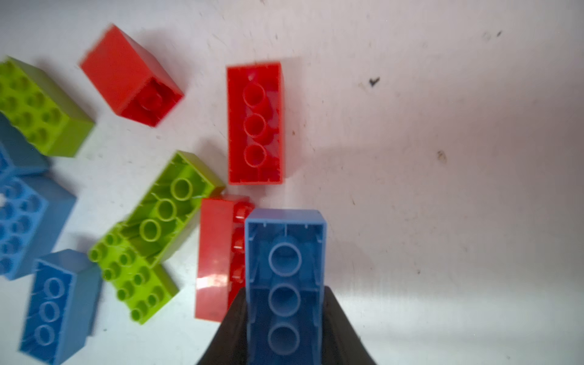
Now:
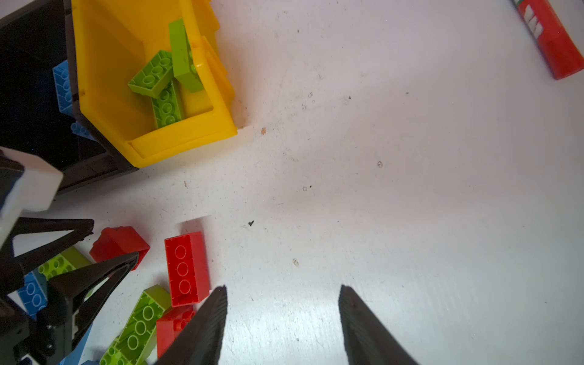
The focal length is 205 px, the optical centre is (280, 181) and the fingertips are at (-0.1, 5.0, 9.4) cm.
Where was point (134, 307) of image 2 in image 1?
[157, 176]
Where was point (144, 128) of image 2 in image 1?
out of view
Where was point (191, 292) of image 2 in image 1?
[267, 166]
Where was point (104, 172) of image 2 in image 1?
out of view
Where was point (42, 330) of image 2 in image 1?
out of view
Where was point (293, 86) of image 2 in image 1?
out of view
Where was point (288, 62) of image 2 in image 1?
out of view
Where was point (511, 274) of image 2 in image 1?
out of view
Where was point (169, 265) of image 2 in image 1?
[230, 116]
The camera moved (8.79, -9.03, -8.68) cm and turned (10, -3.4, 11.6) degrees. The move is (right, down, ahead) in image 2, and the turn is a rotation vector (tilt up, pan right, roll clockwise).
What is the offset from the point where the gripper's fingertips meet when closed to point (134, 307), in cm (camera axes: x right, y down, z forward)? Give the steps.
In image 1: (157, 176)
Lens distortion: small, but non-square pixels can throw off triangulation
Estimated depth ≈ 21.4 cm
Right of the camera ≈ -15.2 cm
Down from the camera ≈ 12.3 cm
From the fingertips = (right, down, depth) - fingertips = (-15.2, 12.3, 21.4) - (-0.1, 5.0, 9.4) = (-15.1, 7.3, 12.0) cm
Would the fingertips close on that exact spot? no
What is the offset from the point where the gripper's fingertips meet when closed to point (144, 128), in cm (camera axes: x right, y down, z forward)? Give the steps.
In image 1: out of view, so can't triangulate
Estimated depth ≈ 23.7 cm
Right of the camera ≈ -15.7 cm
Down from the camera ≈ -5.7 cm
From the fingertips = (right, down, depth) - fingertips = (-15.7, -5.7, 23.7) - (-0.1, 5.0, 9.4) = (-15.6, -10.7, 14.3) cm
Would the fingertips close on that exact spot? no
